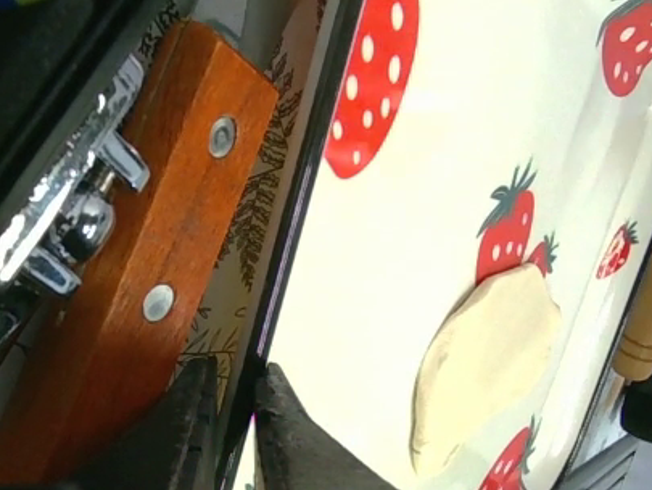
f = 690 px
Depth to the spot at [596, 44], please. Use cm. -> Depth: 27.8cm.
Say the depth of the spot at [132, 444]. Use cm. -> I'd estimate 9.2cm.
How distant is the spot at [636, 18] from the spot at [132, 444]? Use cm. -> 27.2cm
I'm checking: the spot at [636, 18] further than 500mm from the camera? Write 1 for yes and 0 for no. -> 0
